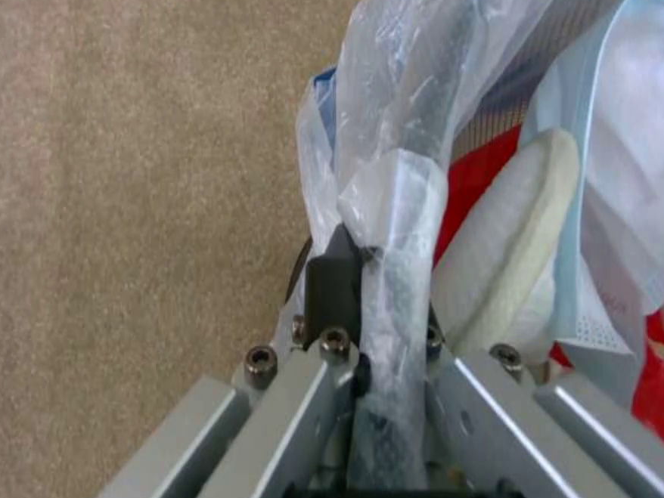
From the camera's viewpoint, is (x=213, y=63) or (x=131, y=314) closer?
(x=131, y=314)

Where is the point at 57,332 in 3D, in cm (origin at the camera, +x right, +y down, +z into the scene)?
(-27.4, 6.2, 35.6)

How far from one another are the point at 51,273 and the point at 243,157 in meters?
0.221

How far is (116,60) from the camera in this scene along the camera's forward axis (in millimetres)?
429

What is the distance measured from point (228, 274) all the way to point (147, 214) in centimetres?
10.1

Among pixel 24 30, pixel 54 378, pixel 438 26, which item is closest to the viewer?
pixel 438 26

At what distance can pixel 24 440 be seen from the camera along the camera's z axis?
33.0 cm

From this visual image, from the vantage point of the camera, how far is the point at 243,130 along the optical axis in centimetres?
44.6

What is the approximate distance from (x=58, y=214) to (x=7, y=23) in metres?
0.188

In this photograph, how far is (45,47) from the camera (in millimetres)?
414

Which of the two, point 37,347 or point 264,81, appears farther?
point 264,81

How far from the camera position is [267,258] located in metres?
0.419

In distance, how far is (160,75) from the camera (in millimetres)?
437

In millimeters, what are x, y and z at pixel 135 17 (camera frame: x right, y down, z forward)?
(-242, -214, 445)

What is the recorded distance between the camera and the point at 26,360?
0.344 m

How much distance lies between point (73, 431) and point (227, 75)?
33.6cm

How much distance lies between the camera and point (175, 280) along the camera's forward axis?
391 millimetres

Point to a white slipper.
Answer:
[511, 264]
